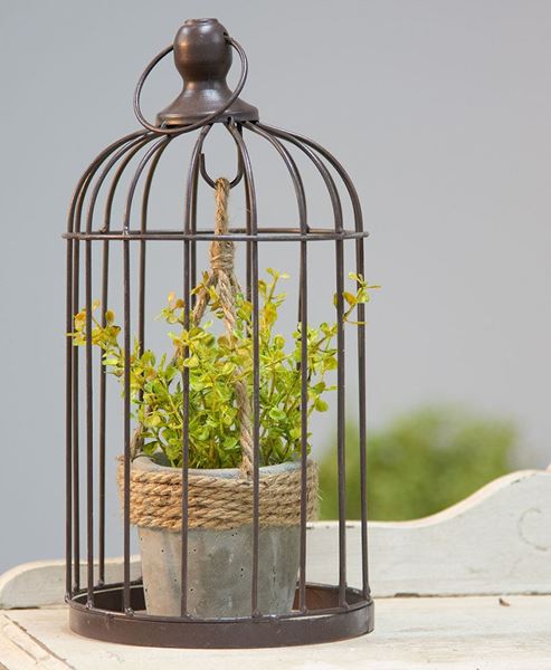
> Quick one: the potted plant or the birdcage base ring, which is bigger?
potted plant
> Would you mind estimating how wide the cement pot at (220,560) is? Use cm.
8.9
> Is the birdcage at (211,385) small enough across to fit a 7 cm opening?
no
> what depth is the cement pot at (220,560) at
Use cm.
112.0
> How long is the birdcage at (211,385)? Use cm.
35.9
